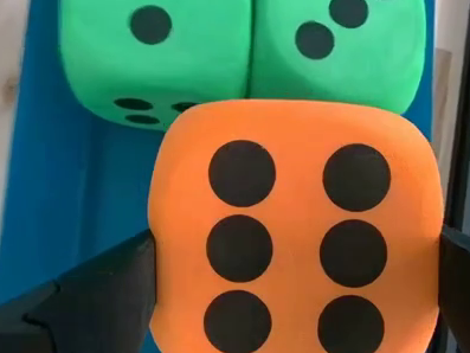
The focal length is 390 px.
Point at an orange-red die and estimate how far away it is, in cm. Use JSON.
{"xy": [295, 194], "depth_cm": 9.8}
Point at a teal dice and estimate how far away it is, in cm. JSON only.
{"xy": [181, 38], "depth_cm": 15.7}
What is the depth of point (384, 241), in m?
0.098
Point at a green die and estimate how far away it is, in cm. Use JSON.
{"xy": [155, 25], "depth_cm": 15.6}
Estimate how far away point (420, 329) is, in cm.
9.9
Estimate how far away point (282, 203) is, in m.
0.098
